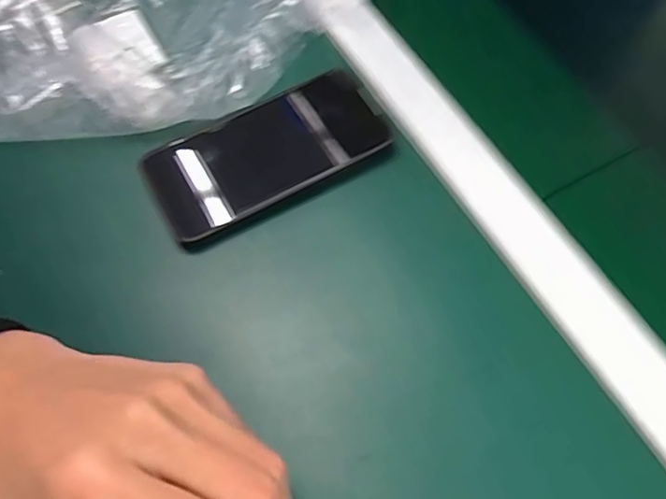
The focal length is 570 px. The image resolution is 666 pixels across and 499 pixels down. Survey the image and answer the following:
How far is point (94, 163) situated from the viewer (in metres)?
0.404

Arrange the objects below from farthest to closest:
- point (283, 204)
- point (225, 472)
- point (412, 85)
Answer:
1. point (412, 85)
2. point (283, 204)
3. point (225, 472)

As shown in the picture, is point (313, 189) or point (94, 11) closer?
point (313, 189)

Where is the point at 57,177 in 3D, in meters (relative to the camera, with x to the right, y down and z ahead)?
(-0.187, -0.049, 0.403)

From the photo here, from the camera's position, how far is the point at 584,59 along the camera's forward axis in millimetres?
1521

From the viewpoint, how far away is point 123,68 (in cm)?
41.6

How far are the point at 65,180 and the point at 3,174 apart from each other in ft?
0.149

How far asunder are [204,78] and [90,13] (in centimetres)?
12.4

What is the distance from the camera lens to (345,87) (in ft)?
1.360

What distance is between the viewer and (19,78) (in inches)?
16.54

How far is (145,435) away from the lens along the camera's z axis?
8.10 inches

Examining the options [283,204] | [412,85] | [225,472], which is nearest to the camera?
[225,472]

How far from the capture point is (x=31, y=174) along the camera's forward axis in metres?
0.405

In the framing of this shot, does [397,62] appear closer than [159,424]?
No

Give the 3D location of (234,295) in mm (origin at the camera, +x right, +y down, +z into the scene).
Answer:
(-78, 37, 460)

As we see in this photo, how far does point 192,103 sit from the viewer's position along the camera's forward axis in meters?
0.413

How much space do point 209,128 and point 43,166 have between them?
0.376 feet

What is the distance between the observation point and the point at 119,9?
0.470 m

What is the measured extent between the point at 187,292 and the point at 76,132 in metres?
0.138

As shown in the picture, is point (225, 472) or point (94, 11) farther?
point (94, 11)

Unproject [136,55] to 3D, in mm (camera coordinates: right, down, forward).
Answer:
(-144, -143, 431)

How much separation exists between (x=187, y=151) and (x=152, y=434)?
228 mm

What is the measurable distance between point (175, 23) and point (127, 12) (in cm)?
4.2
